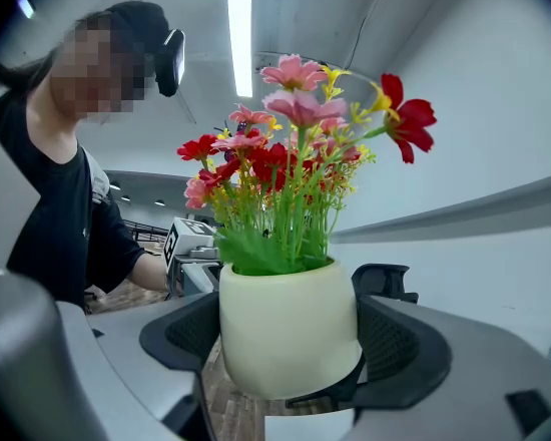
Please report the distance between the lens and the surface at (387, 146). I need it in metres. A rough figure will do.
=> ~1.07 metres
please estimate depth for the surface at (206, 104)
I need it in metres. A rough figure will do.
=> ~2.27 metres
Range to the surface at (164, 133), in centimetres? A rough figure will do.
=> ~265 centimetres
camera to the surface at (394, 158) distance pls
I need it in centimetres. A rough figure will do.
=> ~98 centimetres
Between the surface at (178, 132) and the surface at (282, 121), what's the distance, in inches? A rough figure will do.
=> ~85 inches
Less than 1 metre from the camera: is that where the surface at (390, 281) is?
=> yes
